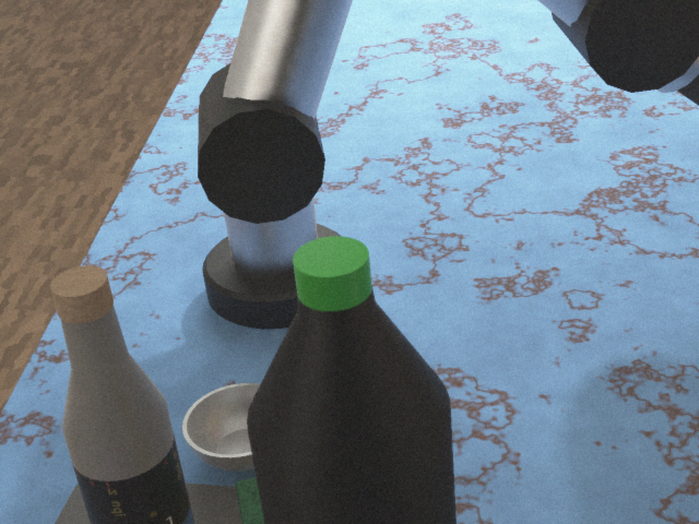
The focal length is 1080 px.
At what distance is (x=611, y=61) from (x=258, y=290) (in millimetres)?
342

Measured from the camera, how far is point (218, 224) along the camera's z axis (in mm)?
1082

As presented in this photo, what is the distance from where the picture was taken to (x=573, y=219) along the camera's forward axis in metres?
1.03

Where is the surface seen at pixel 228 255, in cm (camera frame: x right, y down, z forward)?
(-10.7, -0.5, 96.2)

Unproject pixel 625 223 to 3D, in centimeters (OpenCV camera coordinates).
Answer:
(26.1, -3.7, 101.6)

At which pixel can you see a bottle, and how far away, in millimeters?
[115,414], 597 millimeters

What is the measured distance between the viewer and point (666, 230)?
1.00m

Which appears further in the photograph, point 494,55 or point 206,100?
point 494,55

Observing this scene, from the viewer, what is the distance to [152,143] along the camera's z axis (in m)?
1.25

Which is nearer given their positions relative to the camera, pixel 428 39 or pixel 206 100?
pixel 206 100

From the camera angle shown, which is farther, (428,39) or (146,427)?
(428,39)

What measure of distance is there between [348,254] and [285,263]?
496 mm

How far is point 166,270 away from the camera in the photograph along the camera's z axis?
1017 millimetres

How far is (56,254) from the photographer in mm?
2643

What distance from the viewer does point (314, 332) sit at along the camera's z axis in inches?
16.79

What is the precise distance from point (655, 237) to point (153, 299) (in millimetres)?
462

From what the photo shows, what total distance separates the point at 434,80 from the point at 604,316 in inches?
20.86

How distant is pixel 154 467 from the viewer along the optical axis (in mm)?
620
